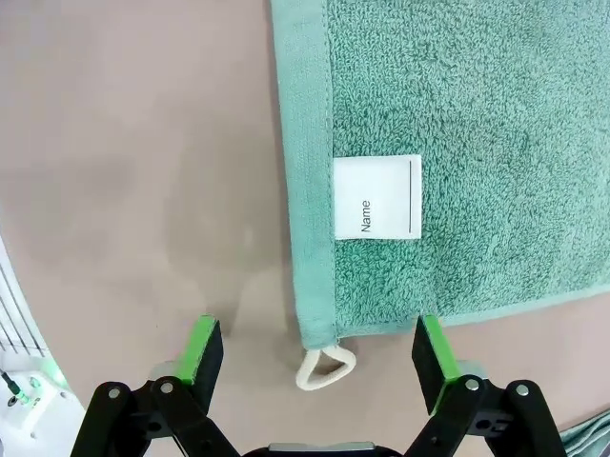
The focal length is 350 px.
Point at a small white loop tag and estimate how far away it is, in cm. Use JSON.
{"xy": [310, 381], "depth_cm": 16.1}
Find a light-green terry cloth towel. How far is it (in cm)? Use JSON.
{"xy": [490, 90], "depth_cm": 11.2}
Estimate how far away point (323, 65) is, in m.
0.11
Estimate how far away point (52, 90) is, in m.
0.10
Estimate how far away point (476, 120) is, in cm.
11.6
